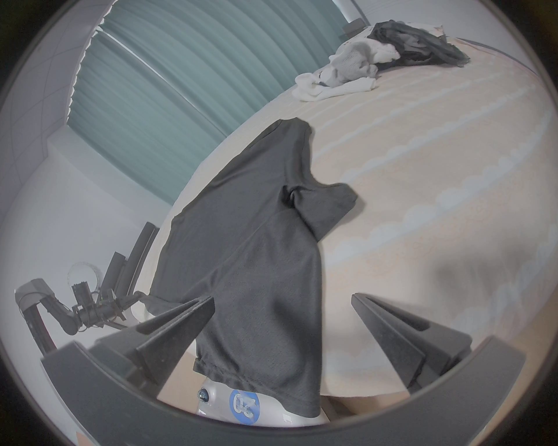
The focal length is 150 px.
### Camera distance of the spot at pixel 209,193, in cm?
The spot at pixel 209,193 sits about 41.9 cm away.

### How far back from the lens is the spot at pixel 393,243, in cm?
9.0 cm or so.

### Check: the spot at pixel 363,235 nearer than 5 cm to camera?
no

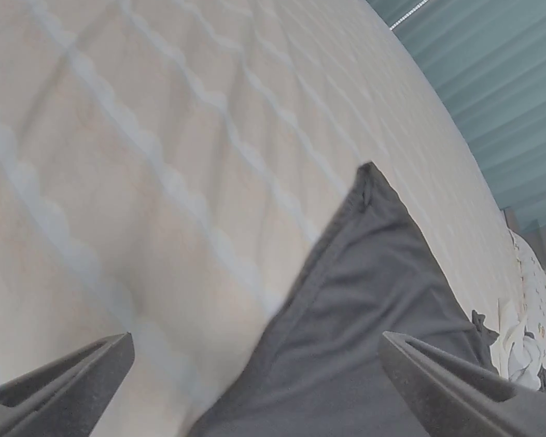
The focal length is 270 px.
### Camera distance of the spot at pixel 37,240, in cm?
The spot at pixel 37,240 sits about 11.1 cm away.

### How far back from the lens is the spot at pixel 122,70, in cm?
17.0 cm or so.

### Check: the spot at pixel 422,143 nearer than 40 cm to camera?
no

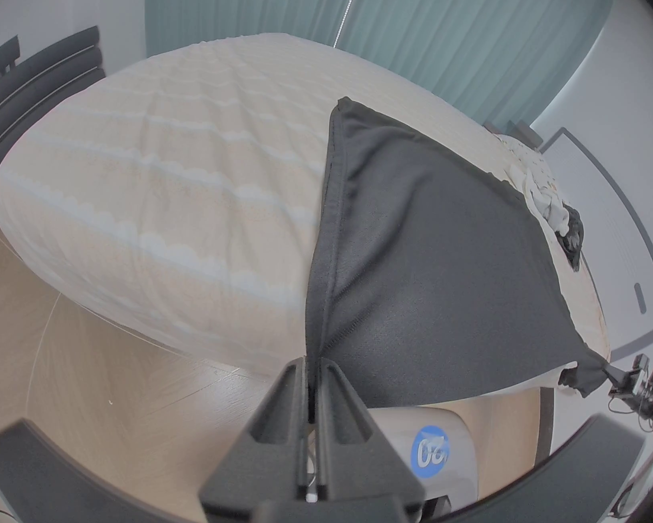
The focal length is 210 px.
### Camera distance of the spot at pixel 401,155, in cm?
The spot at pixel 401,155 sits about 27.5 cm away.

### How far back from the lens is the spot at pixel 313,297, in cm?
14.4 cm or so.

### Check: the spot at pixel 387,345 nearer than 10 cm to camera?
no

